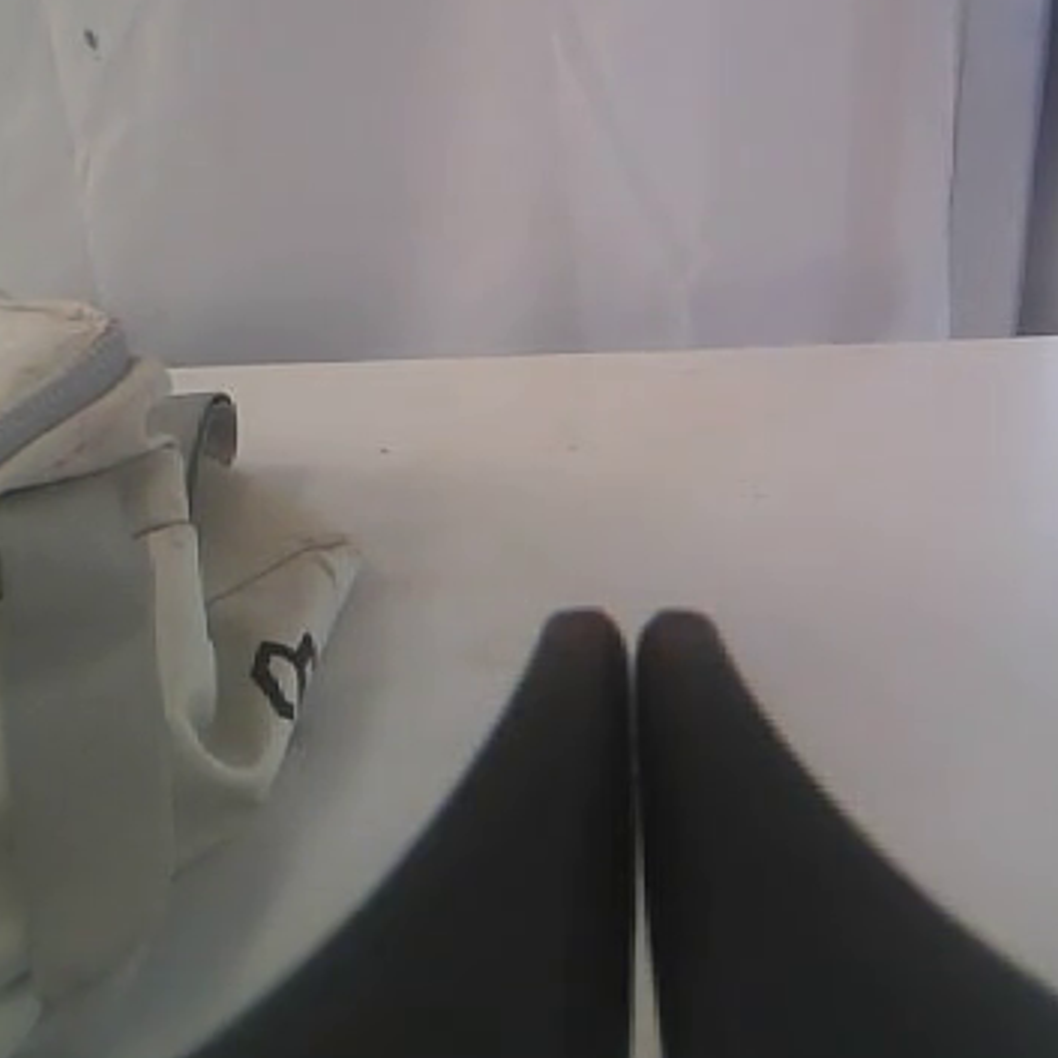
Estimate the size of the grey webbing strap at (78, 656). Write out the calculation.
Physical size ≈ 12.8 cm
Edge pixels: (65, 484), (104, 971)
Size in pixels = √((104 − 65)² + (971 − 484)²) = 489 px
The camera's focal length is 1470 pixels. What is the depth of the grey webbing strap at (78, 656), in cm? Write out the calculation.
Distance from the camera = focal length × physical size / size in pixels = 1470 × 12.8 / 489 = 38.5 cm
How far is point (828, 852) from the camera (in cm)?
8.1
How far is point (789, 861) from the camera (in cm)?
8.0
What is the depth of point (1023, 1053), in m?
0.06
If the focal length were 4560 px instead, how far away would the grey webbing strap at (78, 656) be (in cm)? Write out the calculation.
Distance from the camera = focal length × physical size / size in pixels = 4560 × 12.8 / 489 = 119.4 cm
